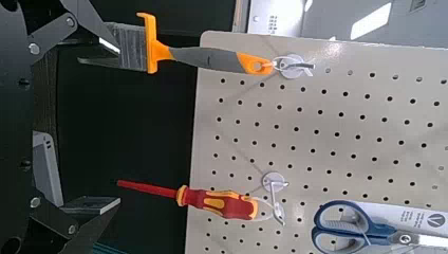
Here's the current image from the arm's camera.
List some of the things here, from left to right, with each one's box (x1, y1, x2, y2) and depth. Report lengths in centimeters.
1. red screwdriver: [117, 180, 258, 220], 27.0 cm
2. beige pegboard: [186, 32, 448, 254], 31.8 cm
3. white pegboard hook: [262, 173, 290, 226], 34.8 cm
4. blue scissors: [312, 200, 448, 254], 26.2 cm

